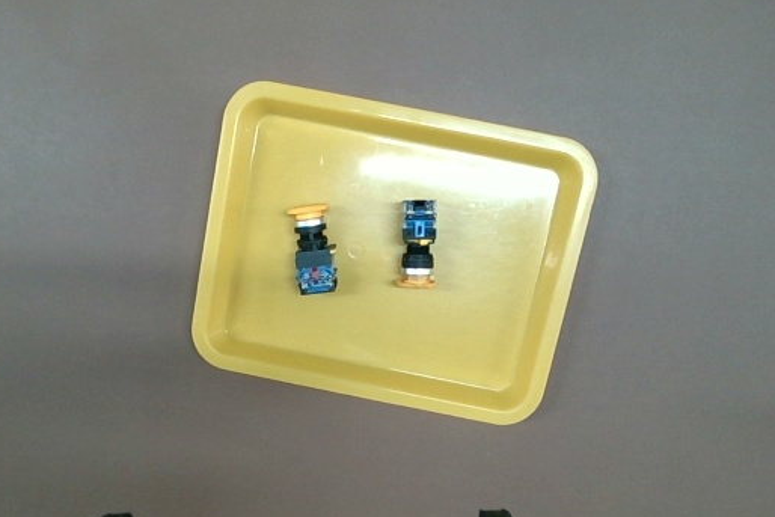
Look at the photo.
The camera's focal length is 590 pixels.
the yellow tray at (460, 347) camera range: 56.2 centimetres
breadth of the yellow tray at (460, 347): 33.0 centimetres
